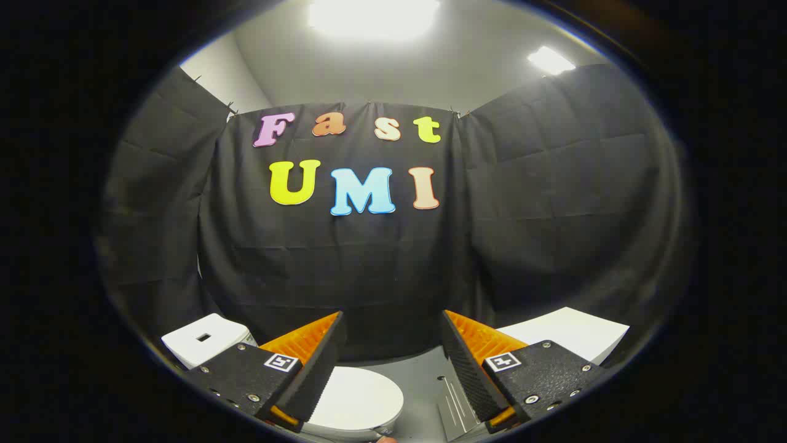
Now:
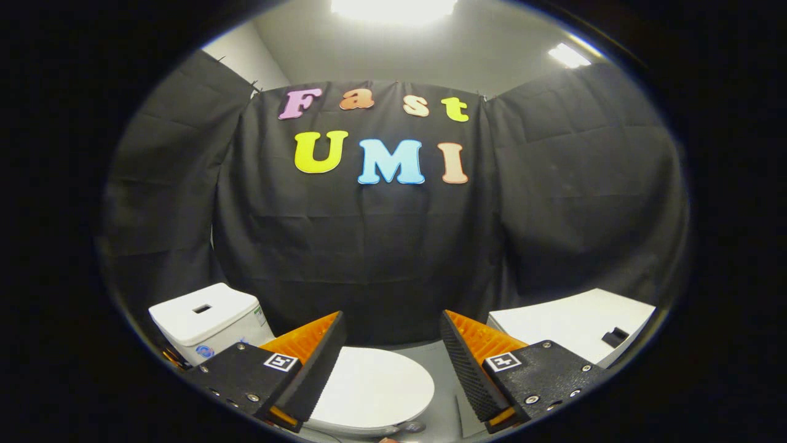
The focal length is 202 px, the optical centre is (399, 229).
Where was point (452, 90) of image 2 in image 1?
[425, 109]
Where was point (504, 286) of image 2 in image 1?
[479, 307]
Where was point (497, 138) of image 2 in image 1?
[469, 158]
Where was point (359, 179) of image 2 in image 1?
[332, 211]
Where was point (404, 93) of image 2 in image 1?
[376, 115]
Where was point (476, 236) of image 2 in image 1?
[449, 259]
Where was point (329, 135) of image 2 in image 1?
[302, 164]
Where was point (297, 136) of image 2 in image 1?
[272, 166]
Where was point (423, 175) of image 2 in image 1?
[394, 204]
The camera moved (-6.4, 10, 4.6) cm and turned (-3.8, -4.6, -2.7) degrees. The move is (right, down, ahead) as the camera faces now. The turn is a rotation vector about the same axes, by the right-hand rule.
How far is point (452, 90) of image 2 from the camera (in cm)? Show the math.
Match in image 1: (425, 109)
Lens distortion: too large to triangulate
Estimated depth ≈ 126.0 cm
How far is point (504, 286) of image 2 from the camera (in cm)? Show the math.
Match in image 1: (479, 307)
Lens distortion: too large to triangulate
Estimated depth ≈ 100.3 cm
